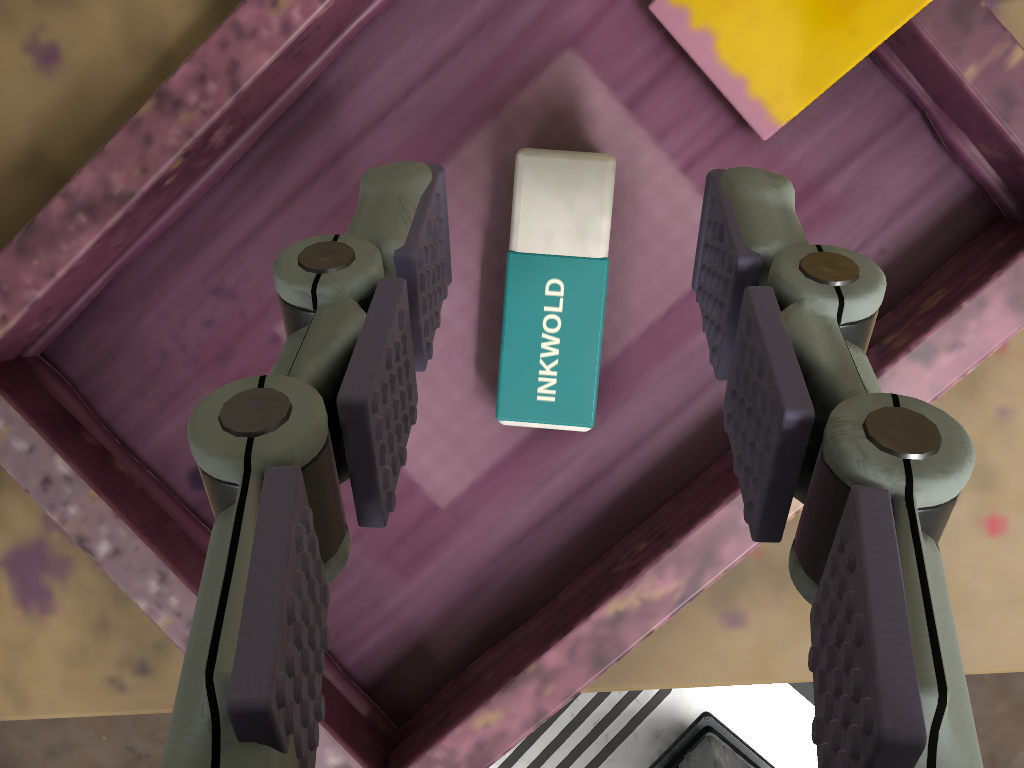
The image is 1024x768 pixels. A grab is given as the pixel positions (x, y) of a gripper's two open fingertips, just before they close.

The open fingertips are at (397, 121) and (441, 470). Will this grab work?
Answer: No

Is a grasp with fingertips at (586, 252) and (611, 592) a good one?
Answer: No

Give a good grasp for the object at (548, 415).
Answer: [[458, 285], [654, 294]]

